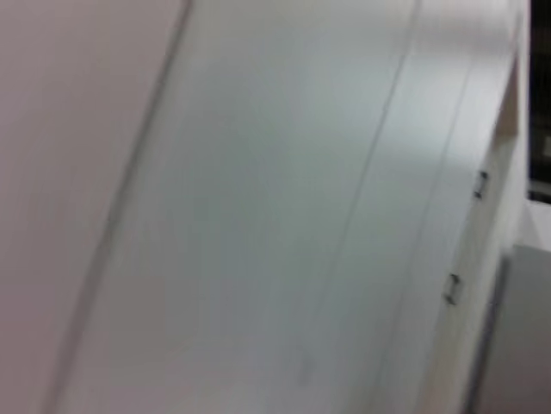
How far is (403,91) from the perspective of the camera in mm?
710

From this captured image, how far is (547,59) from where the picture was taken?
2.878m

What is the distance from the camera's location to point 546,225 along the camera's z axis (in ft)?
6.140

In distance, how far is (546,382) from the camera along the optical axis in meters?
1.644

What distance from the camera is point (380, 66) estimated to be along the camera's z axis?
2.072ft

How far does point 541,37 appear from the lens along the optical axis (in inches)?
109.62

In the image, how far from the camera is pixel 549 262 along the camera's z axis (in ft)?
5.629

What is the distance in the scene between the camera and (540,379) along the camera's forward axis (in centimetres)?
165.0

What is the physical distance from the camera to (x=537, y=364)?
65.43 inches
